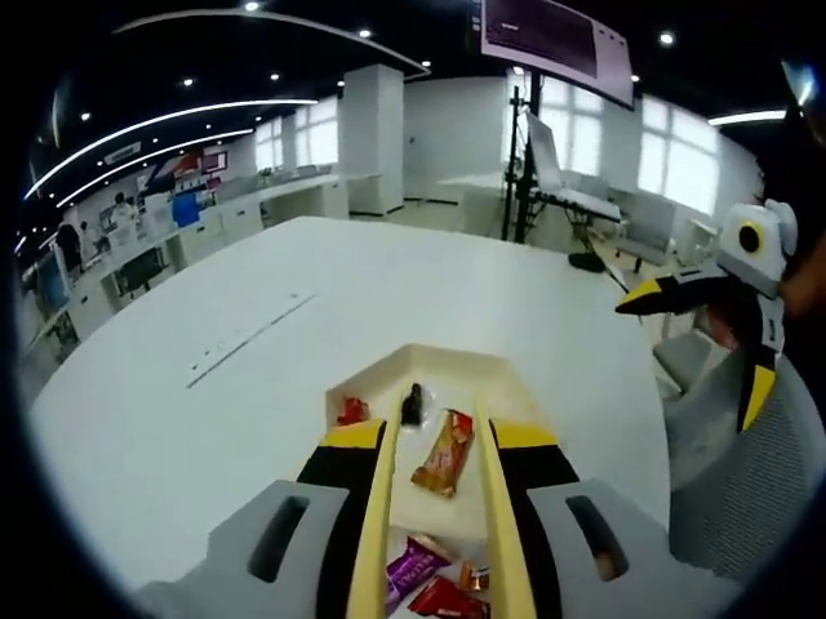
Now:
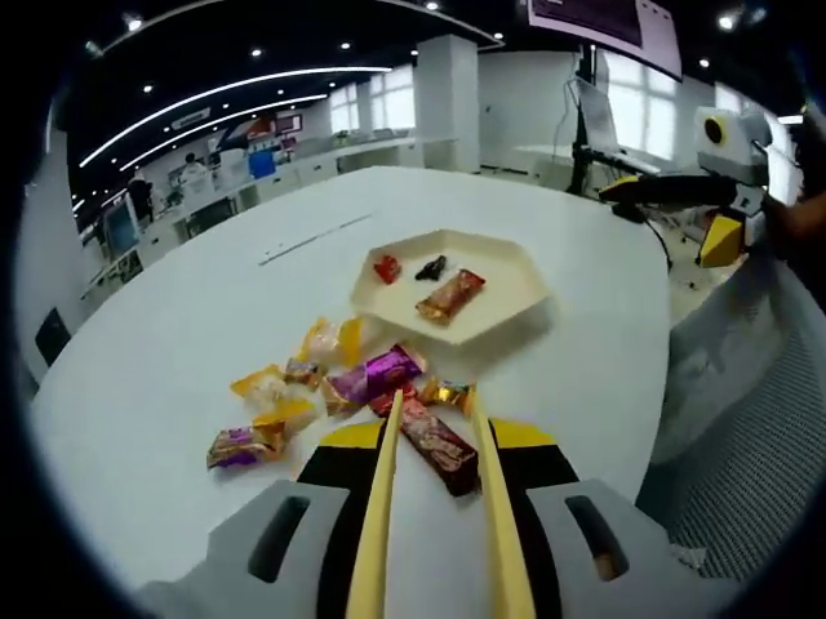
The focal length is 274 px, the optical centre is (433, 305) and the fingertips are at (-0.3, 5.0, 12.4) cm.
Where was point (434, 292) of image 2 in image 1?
[429, 456]
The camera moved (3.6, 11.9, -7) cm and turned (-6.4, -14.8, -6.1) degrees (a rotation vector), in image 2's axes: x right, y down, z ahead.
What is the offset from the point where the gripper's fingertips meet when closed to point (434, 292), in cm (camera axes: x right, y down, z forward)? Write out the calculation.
Same point in image 1: (429, 456)
Lens distortion: too large to triangulate
Depth by eye ~ 28.3 cm
Right of the camera = (x - centre x) * depth / focal length = (434 - 433) * 28.3 / 274 = 0.1 cm
Down from the camera = (y - centre y) * depth / focal length = (292 - 305) * 28.3 / 274 = -1.3 cm
Offset = (right, down, depth) - fingertips = (0.1, -1.3, 28.3) - (-0.3, 5.0, 12.4) = (0.4, -6.3, 15.9) cm
Would closing now pinch that exact spot? no
